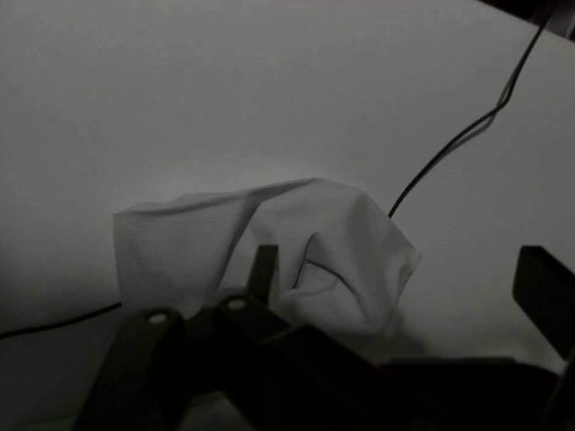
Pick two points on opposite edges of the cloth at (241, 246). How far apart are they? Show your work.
Physical size ≈ 27.7 cm
Edge pixels: (114, 232), (415, 266)
Size in the image = √((415 - 114)² + (266 - 232)²) = 303 px
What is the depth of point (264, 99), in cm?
34.1
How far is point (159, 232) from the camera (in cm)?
33.4
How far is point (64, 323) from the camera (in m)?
0.355
